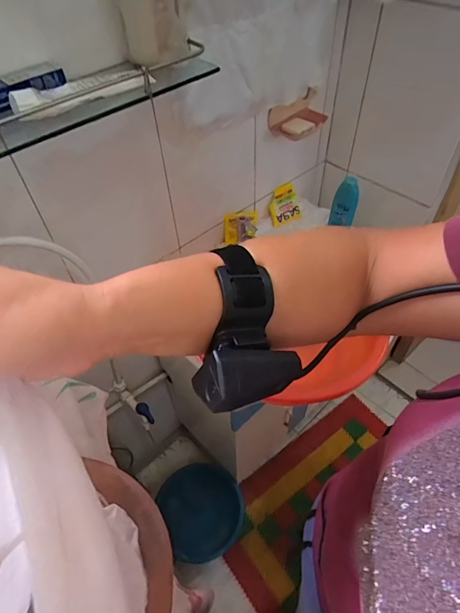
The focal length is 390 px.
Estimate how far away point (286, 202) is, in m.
1.079
